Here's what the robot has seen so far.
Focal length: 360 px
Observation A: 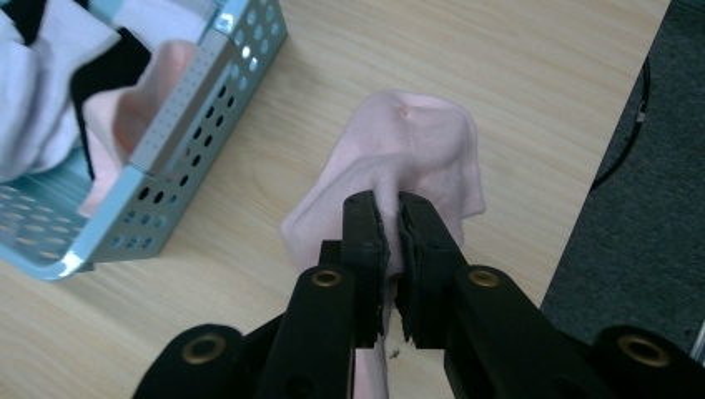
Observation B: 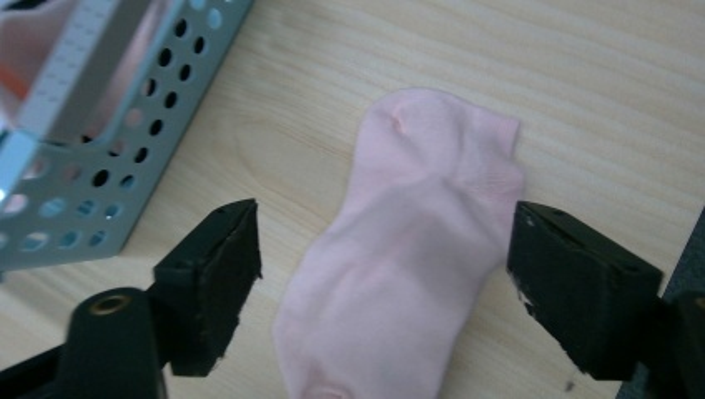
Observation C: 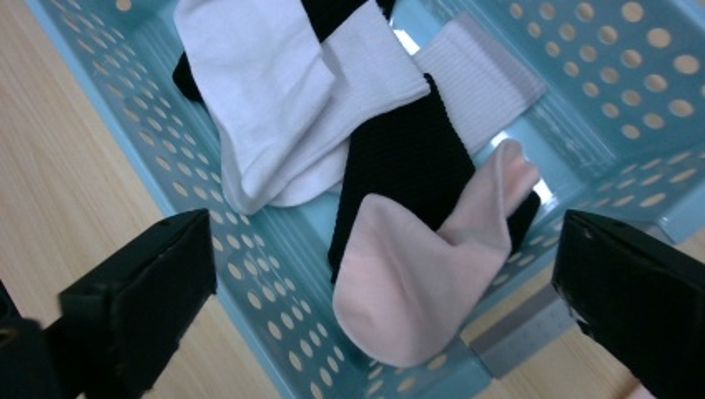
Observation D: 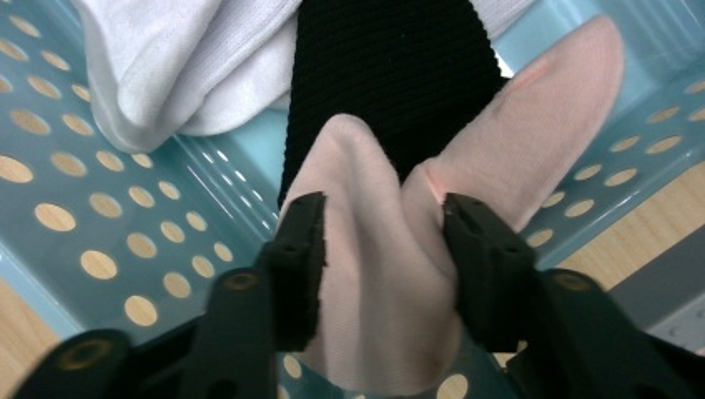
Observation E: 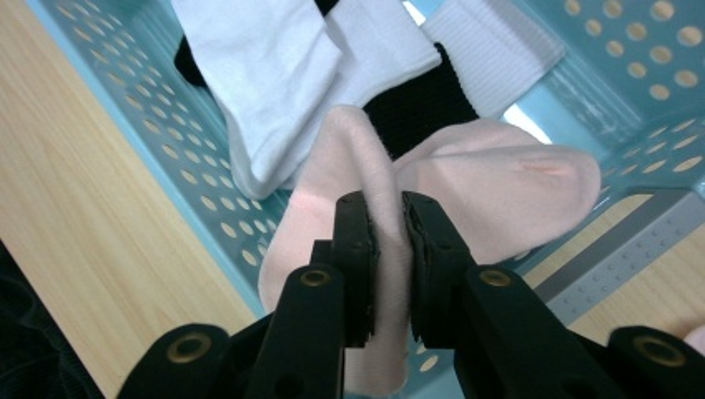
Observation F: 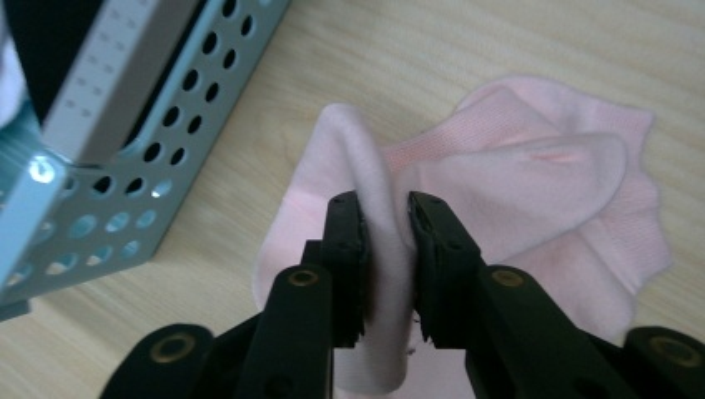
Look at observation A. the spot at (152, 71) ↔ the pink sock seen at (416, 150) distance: 16.3 centimetres.
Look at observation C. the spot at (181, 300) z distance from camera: 7.5 centimetres.
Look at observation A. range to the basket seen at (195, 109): 18.2 centimetres.
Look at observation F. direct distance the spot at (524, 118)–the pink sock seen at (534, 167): 2.0 centimetres.
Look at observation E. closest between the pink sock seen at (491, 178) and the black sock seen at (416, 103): The pink sock.
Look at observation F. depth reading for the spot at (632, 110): 13.9 centimetres.
